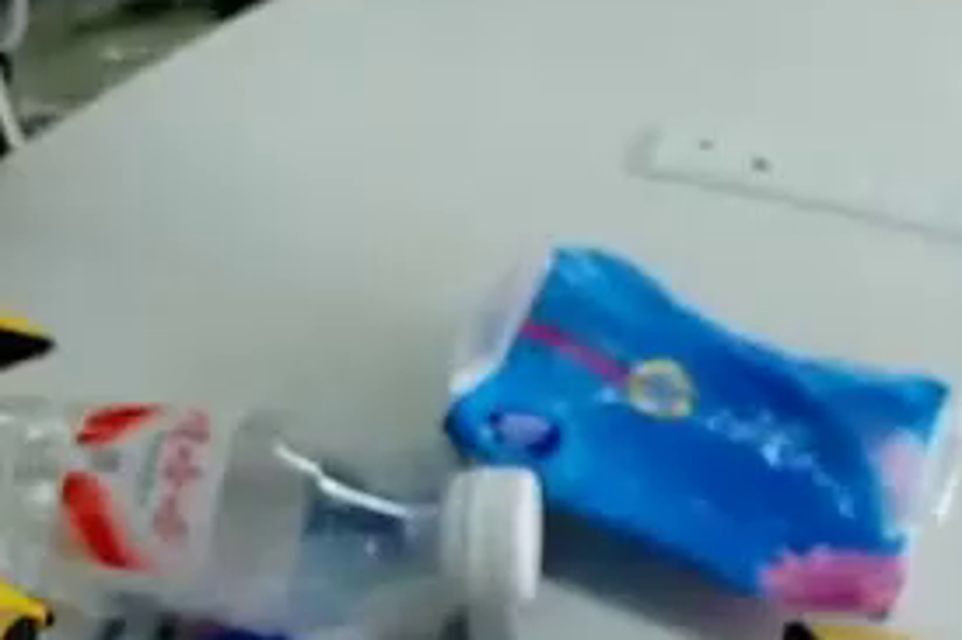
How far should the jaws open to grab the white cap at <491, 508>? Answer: Around 2.2 cm, I'd say.
